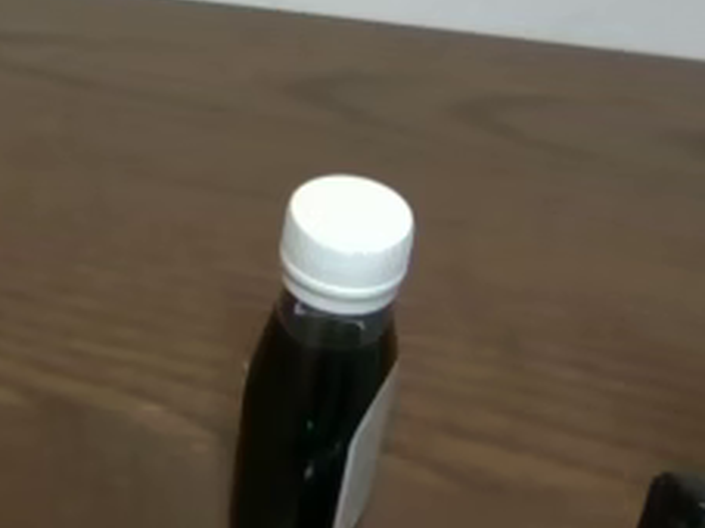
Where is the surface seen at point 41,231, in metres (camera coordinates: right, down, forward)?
(-0.127, -0.013, 0.400)

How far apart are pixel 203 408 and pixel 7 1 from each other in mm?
349

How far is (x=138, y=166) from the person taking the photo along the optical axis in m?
0.450

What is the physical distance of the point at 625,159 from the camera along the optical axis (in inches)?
20.18

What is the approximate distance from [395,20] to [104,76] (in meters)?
0.187

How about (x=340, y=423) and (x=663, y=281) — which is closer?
(x=340, y=423)

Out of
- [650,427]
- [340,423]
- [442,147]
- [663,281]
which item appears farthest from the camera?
[442,147]

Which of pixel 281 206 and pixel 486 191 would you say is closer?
pixel 281 206

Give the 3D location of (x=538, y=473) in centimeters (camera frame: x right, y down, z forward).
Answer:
(5.5, 6.5, 34.2)

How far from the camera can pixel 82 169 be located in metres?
0.441

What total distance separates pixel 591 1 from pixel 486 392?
31.4 centimetres

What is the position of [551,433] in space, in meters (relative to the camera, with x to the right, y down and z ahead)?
(0.062, 0.055, 0.357)

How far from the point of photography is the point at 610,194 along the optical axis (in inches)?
19.16

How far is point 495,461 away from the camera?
0.342 m

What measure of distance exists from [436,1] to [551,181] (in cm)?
16.7

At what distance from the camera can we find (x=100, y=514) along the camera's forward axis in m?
0.296

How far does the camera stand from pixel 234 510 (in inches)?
11.37

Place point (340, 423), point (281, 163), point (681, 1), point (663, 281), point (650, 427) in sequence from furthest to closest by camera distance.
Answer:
point (681, 1), point (281, 163), point (663, 281), point (650, 427), point (340, 423)

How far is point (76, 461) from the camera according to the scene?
310 mm

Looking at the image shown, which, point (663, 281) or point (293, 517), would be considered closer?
point (293, 517)

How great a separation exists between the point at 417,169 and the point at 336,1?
171 mm

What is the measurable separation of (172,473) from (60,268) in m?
0.109

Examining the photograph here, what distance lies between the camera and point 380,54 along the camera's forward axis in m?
0.576
